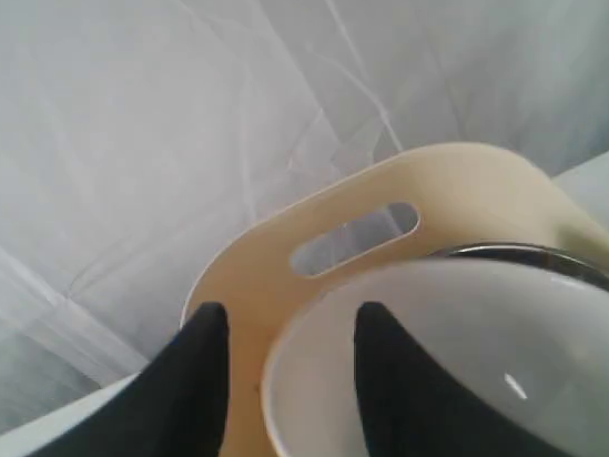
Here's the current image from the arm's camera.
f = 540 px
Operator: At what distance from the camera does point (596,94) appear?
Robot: 456 millimeters from the camera.
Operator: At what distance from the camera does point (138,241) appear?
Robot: 460 millimeters from the camera.
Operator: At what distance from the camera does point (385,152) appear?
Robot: 454 millimeters from the camera.
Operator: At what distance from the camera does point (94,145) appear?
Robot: 396 millimeters from the camera.
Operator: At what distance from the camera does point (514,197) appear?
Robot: 259 millimeters from the camera.
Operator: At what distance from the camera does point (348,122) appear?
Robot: 427 millimeters from the camera.
